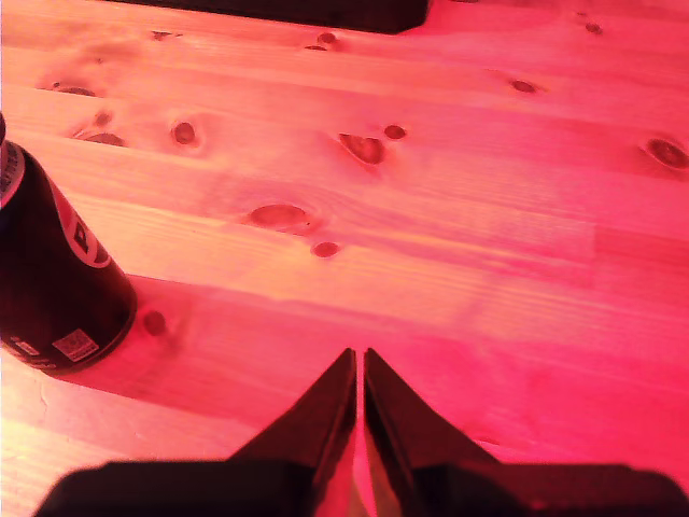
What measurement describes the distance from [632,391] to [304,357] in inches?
6.31

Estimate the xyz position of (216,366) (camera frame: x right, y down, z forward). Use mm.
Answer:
(-69, 54, 250)

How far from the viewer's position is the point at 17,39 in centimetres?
43.9

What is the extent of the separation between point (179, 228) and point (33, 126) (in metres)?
0.167

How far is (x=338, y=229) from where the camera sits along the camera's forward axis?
11.74 inches

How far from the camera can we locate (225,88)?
38.3 cm

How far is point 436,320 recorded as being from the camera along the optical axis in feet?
0.853

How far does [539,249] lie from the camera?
0.283 m

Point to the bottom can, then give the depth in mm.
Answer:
[48, 269], 200 mm

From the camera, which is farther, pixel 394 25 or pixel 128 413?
pixel 394 25

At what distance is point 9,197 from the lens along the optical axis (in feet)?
0.578

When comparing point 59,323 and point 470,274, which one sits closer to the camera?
point 59,323

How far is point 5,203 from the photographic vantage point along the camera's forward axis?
0.175 meters

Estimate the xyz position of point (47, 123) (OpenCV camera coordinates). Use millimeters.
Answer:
(-229, -104, 368)

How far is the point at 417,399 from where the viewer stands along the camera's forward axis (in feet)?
0.330

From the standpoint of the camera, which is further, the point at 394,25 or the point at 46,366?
the point at 394,25

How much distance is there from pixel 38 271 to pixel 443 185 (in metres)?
0.226

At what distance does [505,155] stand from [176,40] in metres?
0.298
